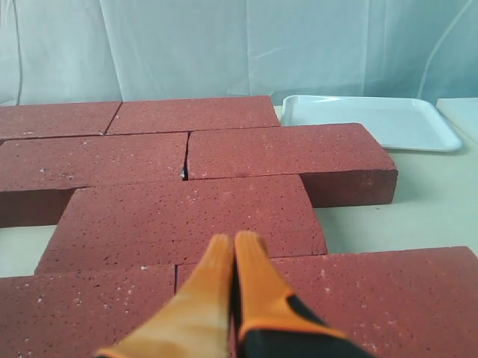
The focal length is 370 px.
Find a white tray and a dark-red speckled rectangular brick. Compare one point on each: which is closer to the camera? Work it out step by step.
White tray: pixel (402, 123), depth ~ 61.8 cm
Dark-red speckled rectangular brick: pixel (160, 223), depth ~ 33.7 cm
Compare the depths: 33.7 < 61.8
Answer: dark-red speckled rectangular brick
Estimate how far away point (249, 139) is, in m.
0.475
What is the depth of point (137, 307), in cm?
26.0
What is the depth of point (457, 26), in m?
0.666
